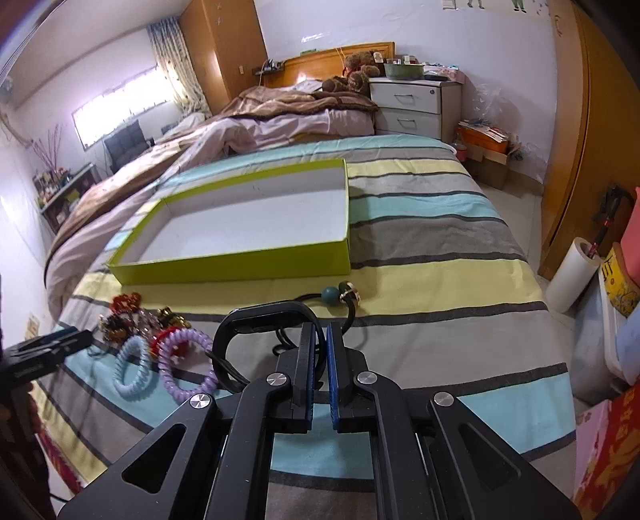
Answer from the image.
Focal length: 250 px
Compare the depth of the spot at (163, 223) and the spot at (254, 224); which is closer to the camera?
=> The spot at (254, 224)
What's the distance to the spot at (295, 374) from the camera position? No need to be exact.
=> 8 centimeters
Tell me the depth offset from the spot at (320, 272) to the spot at (297, 135). No need to be exact.
=> 76 centimeters
